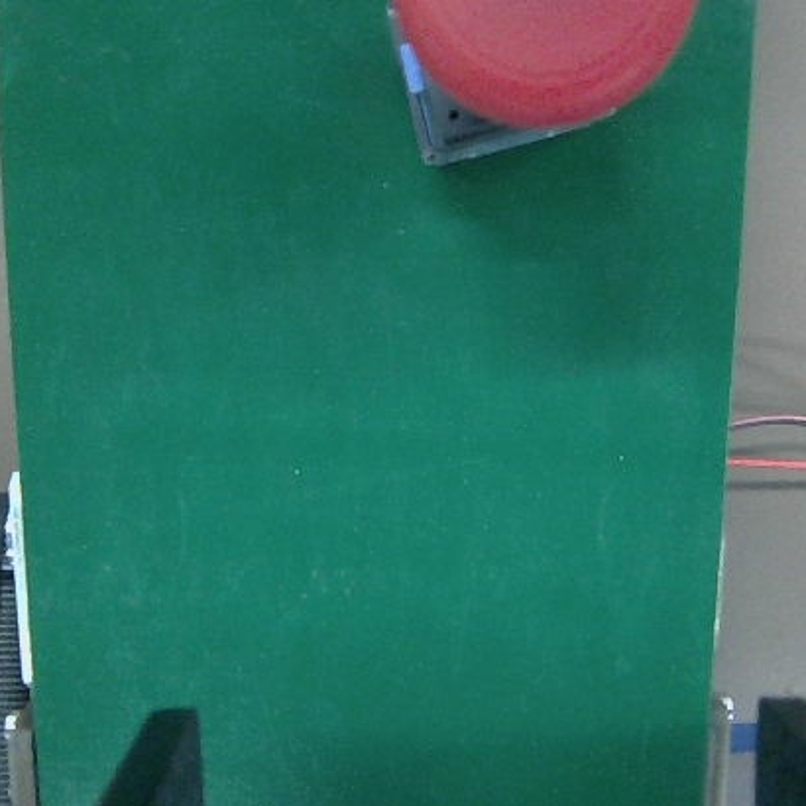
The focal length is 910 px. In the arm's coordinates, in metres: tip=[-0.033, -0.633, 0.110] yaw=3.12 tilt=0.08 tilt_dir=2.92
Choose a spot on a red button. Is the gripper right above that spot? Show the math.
Red button: pixel (543, 8)
Going straight down, the gripper lands at: (445, 634)
Gap right in the image ≈ 0.009 m
Gap up in the image ≈ 0.114 m
Image right, in the arm's axes = (cos(yaw), sin(yaw)) = (cos(3.12), sin(3.12)) = (-1.000, 0.022)
Image up, in the arm's axes = (-sin(yaw), cos(yaw)) = (-0.022, -1.000)
Move = gap right · image right + gap up · image up = 0.009 · (-1.000, 0.022) + 0.114 · (-0.022, -1.000) = (-0.012, -0.114) m
Goal = tip + move = (-0.033, -0.633) + (-0.012, -0.114) = (-0.045, -0.747) m
Distance to move = √((-0.012)² + (-0.114)²) = 0.115 m
Lined up (within 0.02 m)? 0.115 ≥ 0.02, so no
